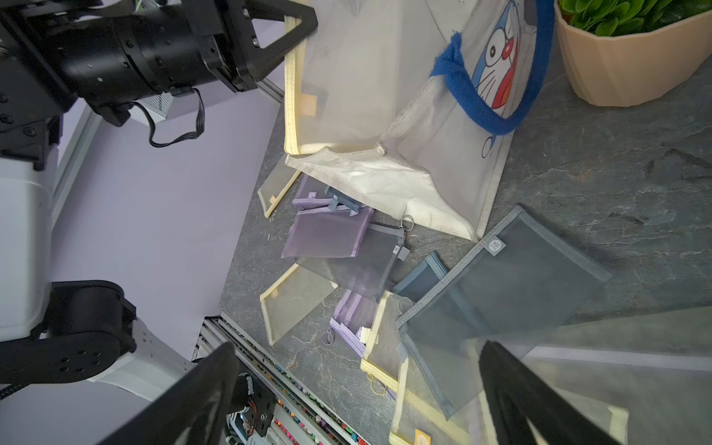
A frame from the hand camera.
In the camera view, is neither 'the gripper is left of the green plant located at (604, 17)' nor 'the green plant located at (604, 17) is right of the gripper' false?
yes
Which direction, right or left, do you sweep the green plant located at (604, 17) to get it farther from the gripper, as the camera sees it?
right
